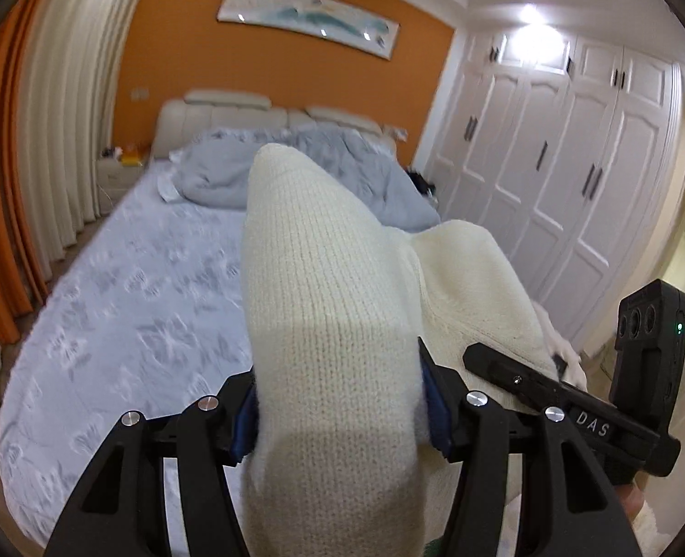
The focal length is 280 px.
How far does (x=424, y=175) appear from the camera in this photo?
2722mm

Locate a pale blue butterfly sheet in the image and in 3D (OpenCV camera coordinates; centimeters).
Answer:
(135, 324), at (-45.8, 10.3, 50.1)

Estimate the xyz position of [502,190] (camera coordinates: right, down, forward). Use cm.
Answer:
(124.5, -67.4, 186.8)

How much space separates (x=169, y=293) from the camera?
2.017 feet

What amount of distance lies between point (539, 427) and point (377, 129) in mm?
2417

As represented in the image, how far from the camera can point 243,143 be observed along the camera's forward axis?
1428mm

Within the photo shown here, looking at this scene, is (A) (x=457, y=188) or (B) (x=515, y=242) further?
(A) (x=457, y=188)

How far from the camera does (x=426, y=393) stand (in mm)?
93

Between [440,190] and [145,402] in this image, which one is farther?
[440,190]

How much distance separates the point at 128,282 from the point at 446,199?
8.424ft

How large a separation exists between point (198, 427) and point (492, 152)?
2.492m

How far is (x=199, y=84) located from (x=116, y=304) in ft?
6.191

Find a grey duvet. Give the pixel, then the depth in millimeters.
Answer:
(341,168), 1637 millimeters

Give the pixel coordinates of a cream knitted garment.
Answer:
(328, 324)

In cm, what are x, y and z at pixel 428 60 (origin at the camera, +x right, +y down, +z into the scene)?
(81.6, -204.9, 199.2)

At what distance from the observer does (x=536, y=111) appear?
1.442 metres

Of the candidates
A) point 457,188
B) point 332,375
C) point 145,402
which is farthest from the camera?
point 457,188

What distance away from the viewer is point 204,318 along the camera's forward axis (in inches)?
23.35

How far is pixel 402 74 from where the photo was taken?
2.027 m

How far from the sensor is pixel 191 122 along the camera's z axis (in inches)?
57.69
